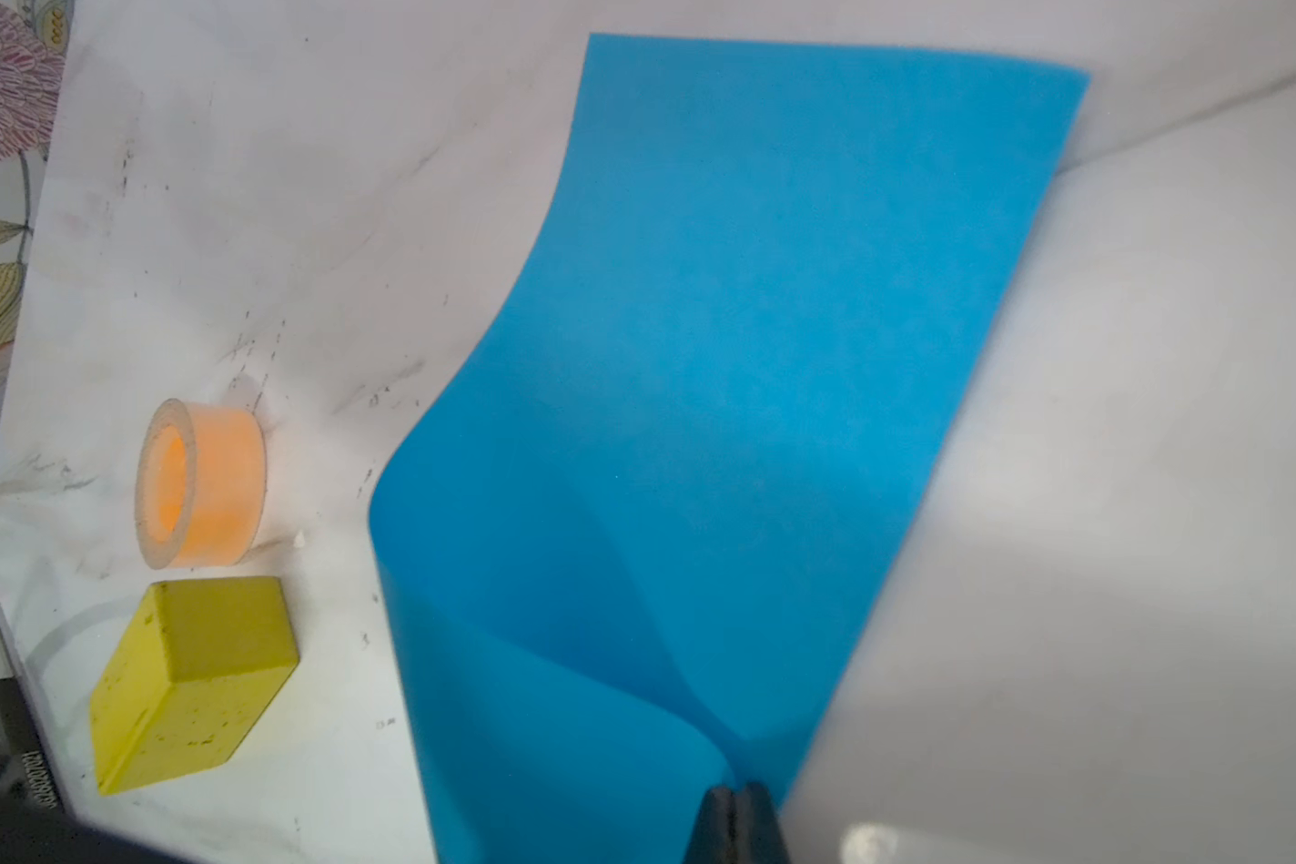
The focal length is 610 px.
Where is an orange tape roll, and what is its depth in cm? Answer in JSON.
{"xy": [203, 456], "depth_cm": 18.4}
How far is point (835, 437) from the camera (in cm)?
9.2
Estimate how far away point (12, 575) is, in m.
0.366
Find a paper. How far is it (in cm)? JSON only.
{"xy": [653, 486], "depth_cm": 10.6}
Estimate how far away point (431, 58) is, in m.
0.163
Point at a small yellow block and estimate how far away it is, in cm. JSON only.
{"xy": [203, 661], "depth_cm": 16.1}
